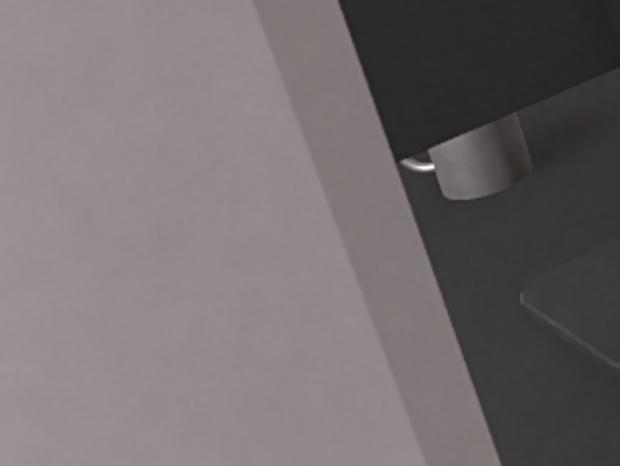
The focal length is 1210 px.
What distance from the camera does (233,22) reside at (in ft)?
0.760

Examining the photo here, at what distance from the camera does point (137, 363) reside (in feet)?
1.054

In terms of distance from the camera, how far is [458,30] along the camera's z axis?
651 millimetres

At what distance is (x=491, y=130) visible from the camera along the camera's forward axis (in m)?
0.988

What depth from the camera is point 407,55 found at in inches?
25.47

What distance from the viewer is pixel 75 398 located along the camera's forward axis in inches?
13.99
